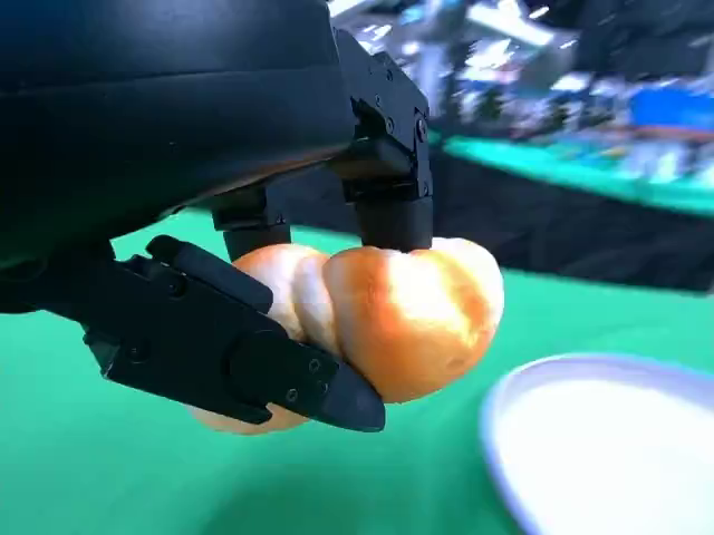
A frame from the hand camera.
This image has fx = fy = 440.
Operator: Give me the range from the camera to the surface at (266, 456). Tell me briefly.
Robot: 21.1 cm from the camera.
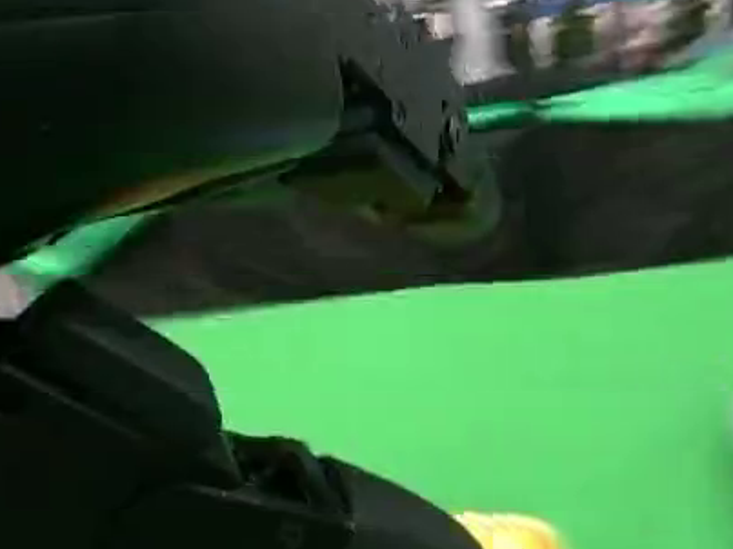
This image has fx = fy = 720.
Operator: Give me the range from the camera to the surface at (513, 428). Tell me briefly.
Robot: 34.9 cm from the camera.
